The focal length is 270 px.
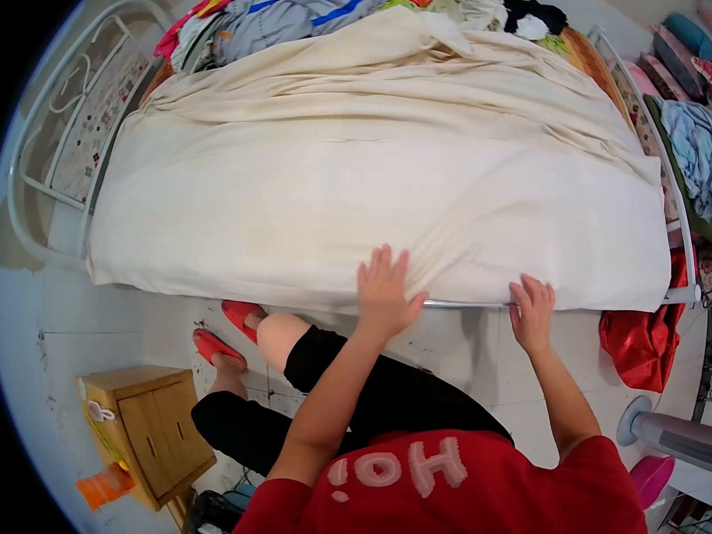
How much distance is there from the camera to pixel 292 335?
458 millimetres

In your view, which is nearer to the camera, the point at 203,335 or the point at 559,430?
the point at 559,430

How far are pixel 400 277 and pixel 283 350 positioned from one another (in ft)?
0.788

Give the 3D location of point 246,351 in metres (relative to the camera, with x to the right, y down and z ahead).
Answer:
(-0.409, 0.302, 0.914)

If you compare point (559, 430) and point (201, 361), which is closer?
point (559, 430)

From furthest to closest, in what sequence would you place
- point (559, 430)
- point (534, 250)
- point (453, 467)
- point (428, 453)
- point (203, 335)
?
point (203, 335) > point (534, 250) > point (559, 430) > point (428, 453) > point (453, 467)

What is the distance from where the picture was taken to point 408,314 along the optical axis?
0.442 m

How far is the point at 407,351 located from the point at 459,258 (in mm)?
482

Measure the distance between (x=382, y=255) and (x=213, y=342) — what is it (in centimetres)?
74.6

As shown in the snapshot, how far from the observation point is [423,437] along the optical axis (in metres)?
0.278

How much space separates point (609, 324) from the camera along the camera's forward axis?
70.7cm

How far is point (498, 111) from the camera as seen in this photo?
491 mm

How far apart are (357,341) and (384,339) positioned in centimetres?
4.3

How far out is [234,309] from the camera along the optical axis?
868 millimetres

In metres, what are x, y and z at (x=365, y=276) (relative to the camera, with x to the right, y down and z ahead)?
(0.017, 0.017, 0.488)

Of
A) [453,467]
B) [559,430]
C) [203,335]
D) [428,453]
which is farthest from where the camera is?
[203,335]

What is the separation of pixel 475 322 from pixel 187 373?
112.4cm

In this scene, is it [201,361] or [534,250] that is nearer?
[534,250]

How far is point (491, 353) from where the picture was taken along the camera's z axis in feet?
2.697

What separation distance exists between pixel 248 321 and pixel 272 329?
0.446 metres

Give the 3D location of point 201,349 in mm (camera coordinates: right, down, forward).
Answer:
(-578, 291, 856)

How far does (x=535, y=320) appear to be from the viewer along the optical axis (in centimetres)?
41.5

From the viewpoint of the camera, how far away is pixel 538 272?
17.95 inches
